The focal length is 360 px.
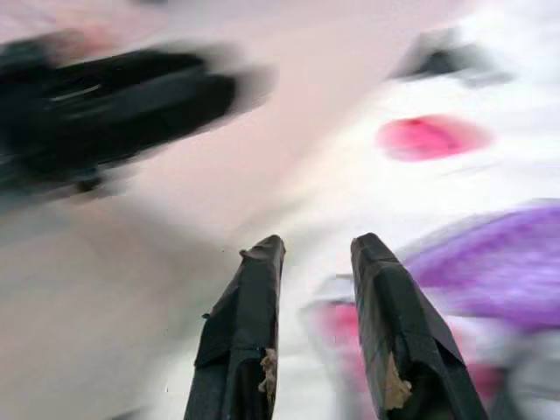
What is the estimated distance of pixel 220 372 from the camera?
0.062 metres

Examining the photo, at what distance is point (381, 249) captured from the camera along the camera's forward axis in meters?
0.093

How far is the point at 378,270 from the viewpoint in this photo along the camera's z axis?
80 mm

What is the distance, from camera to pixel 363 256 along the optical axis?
91mm

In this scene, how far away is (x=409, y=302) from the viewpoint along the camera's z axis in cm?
7.1

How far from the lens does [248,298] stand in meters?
0.072

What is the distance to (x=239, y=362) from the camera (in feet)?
0.205

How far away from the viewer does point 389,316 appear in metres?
0.069

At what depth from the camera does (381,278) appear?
0.077m
